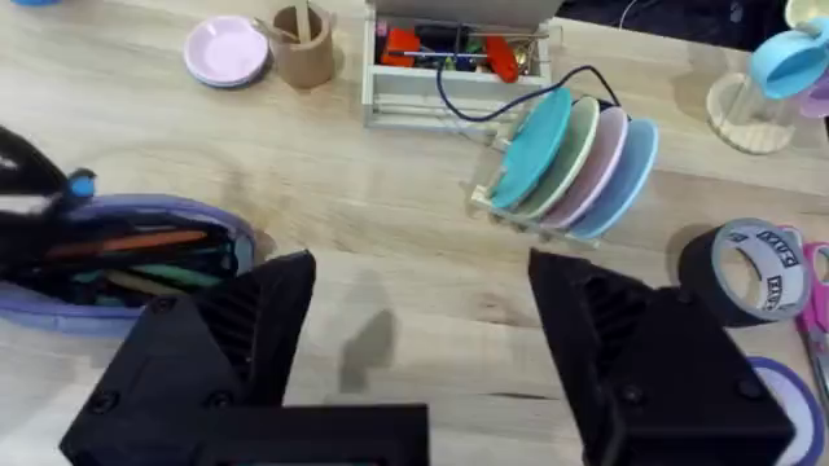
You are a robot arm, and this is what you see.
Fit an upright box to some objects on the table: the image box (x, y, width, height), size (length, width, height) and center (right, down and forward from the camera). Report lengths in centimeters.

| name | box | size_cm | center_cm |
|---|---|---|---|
| black duct tape roll | [679, 219, 132, 108] | [10.2, 9.0, 4.8] | [30.2, 3.9, 43.4] |

